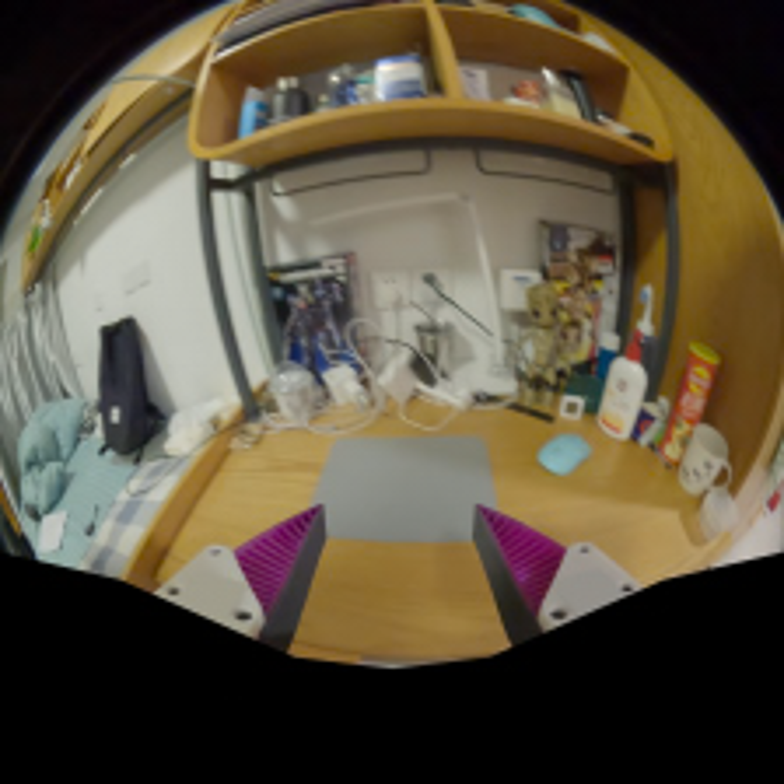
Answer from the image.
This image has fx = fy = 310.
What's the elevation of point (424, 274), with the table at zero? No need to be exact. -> About 24 cm.
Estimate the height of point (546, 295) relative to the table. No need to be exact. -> About 21 cm.
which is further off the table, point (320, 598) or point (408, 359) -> Point (408, 359).
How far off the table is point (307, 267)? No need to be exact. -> About 29 cm.
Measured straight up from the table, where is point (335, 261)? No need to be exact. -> About 30 cm.
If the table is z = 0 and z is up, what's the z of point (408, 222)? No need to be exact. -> About 36 cm.
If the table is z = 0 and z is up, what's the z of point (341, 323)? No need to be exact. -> About 16 cm.
